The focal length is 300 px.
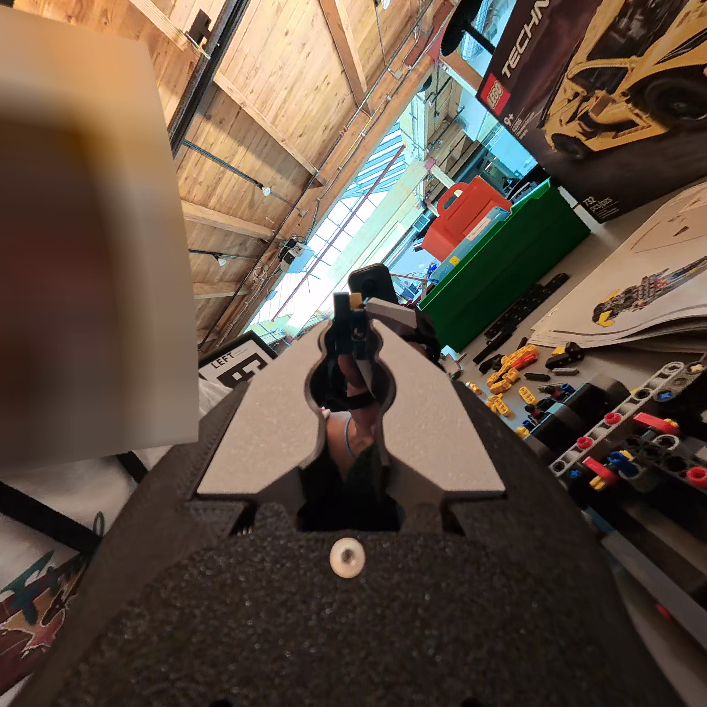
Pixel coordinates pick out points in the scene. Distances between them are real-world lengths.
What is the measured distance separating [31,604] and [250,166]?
4666mm

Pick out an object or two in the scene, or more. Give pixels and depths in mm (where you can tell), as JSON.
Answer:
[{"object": "partly built lego chassis", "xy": [627, 443], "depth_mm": 113}, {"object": "booklet", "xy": [631, 306]}, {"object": "green bin", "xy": [505, 267], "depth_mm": 474}]

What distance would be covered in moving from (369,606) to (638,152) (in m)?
0.489

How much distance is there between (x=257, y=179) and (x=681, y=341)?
4935mm

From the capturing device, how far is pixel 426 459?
70 mm

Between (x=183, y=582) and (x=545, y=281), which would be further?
(x=545, y=281)

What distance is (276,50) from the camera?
3.018 m

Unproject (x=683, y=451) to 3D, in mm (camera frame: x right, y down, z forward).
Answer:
(115, 34, 103)

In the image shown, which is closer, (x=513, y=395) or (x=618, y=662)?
(x=618, y=662)

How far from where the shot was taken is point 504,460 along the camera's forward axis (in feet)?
0.230

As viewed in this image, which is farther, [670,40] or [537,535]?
[670,40]

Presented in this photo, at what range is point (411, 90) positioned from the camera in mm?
4611

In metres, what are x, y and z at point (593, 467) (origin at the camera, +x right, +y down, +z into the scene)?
(0.101, 0.048, 0.125)

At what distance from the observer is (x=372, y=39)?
3.975 meters

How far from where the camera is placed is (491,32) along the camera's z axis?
4.820 meters

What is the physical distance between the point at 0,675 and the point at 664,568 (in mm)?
350

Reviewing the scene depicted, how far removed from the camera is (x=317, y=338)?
118mm

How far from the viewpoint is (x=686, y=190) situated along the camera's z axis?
306 mm
